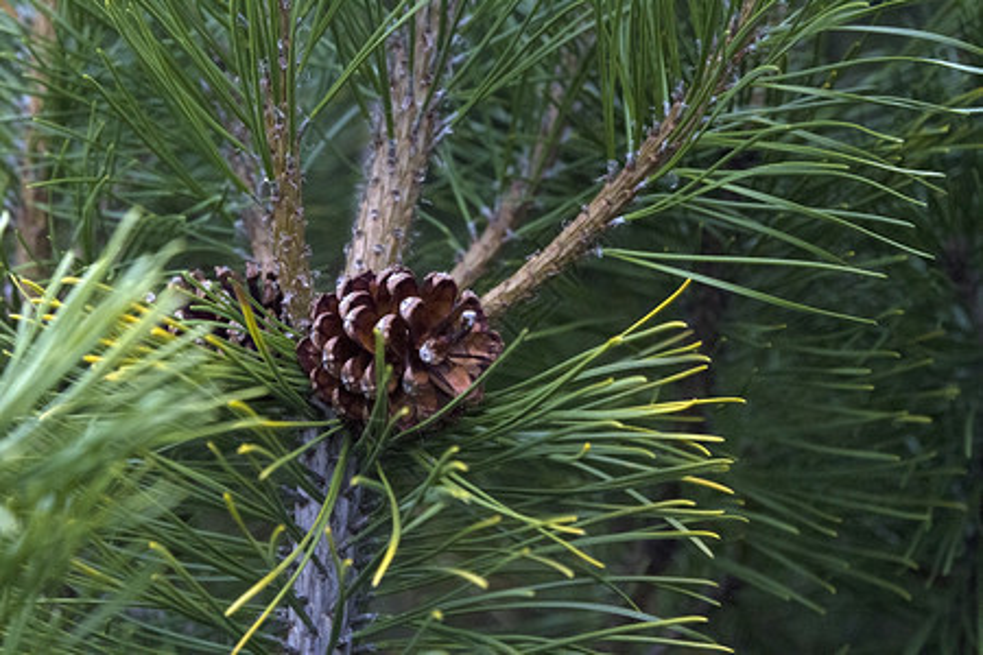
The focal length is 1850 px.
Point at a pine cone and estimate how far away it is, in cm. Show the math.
Location: (409, 337)
Opposite edges: (298, 352), (499, 337)
Span in the image = sqrt((499 - 298)^2 + (352 - 337)^2) = 202 px
Real span ≈ 5.7 cm
Distance from the camera = focal length * real span / span in the image = 1850 * 5.7 / 202 = 52.2 cm
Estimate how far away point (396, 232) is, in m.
0.575
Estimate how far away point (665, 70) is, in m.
0.560
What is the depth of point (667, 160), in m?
0.556
